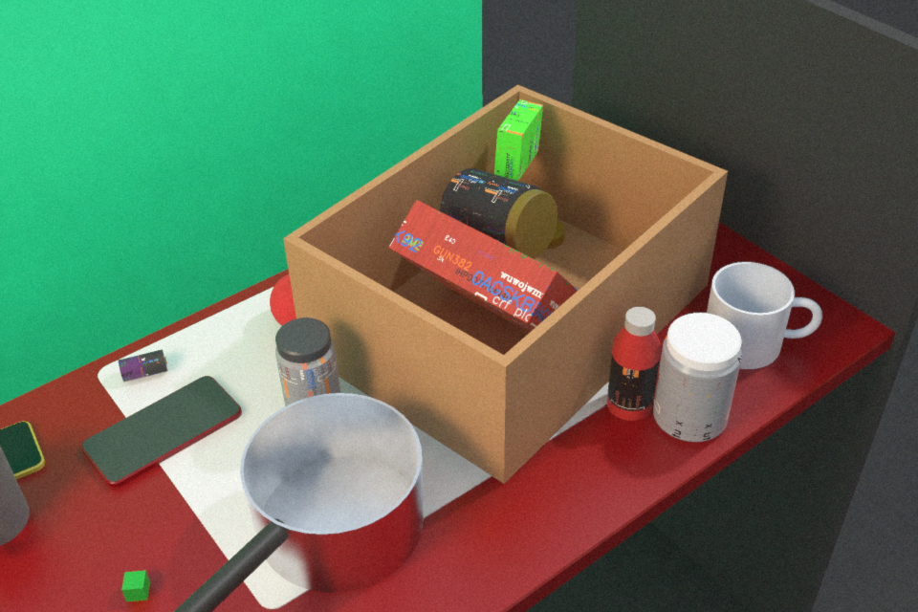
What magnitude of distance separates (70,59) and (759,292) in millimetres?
866

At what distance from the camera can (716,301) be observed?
1196 mm

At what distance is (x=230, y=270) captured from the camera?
164.4 centimetres

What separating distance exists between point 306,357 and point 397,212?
0.257 m

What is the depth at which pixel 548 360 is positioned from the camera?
3.482 feet

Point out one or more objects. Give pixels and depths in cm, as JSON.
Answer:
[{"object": "box", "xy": [481, 267], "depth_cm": 114.1}]

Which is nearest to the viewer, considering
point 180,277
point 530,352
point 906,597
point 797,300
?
point 530,352

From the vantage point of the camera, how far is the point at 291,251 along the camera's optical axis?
1.144 m

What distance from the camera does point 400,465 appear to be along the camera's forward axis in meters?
1.104

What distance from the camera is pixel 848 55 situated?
115.2 cm

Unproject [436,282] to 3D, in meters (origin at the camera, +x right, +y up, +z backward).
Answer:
(-0.028, 0.029, -1.339)

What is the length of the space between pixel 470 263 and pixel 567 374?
156 millimetres

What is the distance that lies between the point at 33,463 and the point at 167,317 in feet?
1.663

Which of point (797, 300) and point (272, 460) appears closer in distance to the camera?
point (272, 460)

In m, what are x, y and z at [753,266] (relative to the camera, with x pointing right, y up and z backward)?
(0.336, 0.045, -1.234)

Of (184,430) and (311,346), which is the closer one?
(311,346)

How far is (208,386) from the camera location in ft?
3.957

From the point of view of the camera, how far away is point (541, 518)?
1077mm
